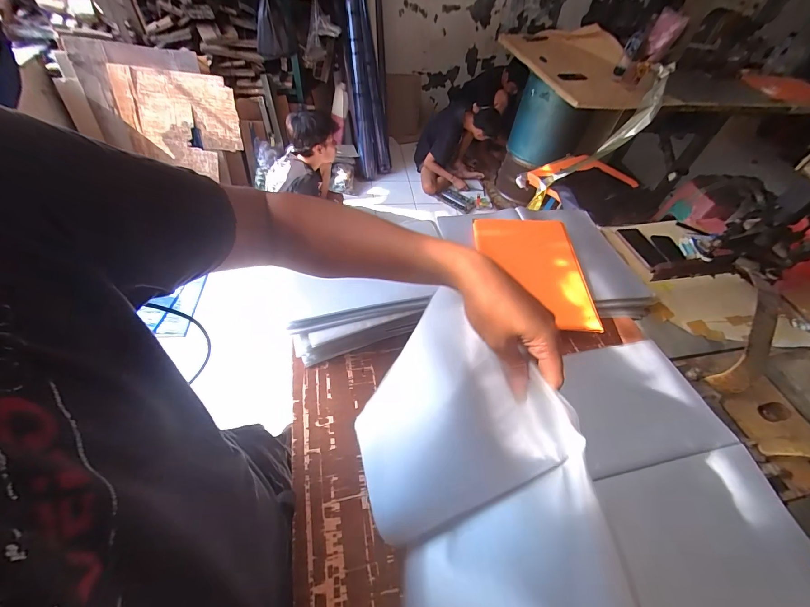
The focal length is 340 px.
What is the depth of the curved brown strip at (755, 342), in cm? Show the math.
Opposite edges: (771, 284), (724, 395)
Real size ≈ 25.2 cm
Apparent size = sqrt((771 - 724)^2 + (395 - 284)^2) = 121 px
Distance = focal length * real size / apparent size = 340 * 25.2 / 121 = 70.8 cm
